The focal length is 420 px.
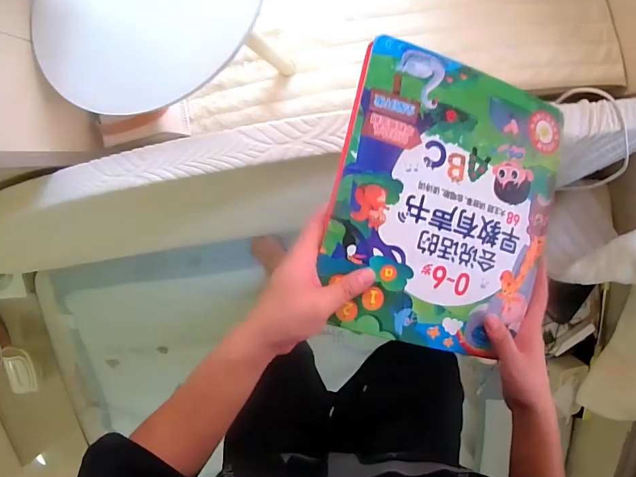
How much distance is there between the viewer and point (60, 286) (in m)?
1.273

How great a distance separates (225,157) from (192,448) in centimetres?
36.6

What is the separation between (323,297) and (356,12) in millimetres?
626

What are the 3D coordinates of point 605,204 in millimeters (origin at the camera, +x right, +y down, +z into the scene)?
(803, -69, 960)

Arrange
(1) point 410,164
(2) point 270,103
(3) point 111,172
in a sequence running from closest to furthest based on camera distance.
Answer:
(1) point 410,164
(3) point 111,172
(2) point 270,103

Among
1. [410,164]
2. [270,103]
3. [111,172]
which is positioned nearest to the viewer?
[410,164]

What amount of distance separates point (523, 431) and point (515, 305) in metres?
0.141

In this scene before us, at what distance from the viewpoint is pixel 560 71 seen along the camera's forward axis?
2.426 feet

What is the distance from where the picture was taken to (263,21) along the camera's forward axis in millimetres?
748

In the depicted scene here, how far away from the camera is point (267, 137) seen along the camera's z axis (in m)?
0.541

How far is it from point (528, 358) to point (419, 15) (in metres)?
0.660

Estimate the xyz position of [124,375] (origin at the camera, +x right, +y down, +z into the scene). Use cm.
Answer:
(-68.6, 51.9, 136.3)

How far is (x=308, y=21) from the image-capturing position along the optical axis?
29.60 inches

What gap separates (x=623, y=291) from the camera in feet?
3.314

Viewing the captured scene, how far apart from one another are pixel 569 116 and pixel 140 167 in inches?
28.06

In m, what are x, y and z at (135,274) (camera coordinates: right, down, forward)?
(-0.585, 0.126, 1.273)

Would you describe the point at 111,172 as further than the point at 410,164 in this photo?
Yes

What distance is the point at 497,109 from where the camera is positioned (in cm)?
40.9

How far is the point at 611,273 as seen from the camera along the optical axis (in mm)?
820

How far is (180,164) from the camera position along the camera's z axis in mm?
547

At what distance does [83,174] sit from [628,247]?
1109 mm

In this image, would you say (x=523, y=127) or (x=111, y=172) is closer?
(x=523, y=127)
